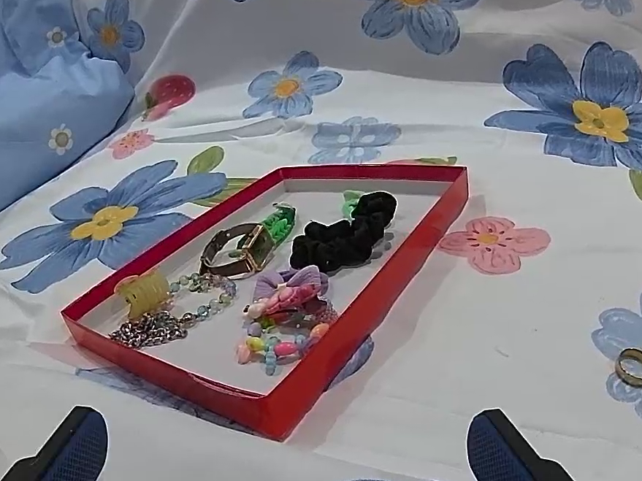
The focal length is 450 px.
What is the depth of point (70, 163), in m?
0.675
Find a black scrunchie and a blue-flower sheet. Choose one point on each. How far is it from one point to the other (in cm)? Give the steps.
Black scrunchie: pixel (341, 244), depth: about 31.5 cm
Blue-flower sheet: pixel (625, 73), depth: about 40.9 cm
Offset across the image: about 47.0 cm
Depth offset = 40.9 - 31.5 = 9.4 cm
Distance = sqrt(offset across the image^2 + depth offset^2) = sqrt(47.0^2 + 9.4^2) = 47.9 cm
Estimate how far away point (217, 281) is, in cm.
34.2
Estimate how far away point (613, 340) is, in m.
0.196
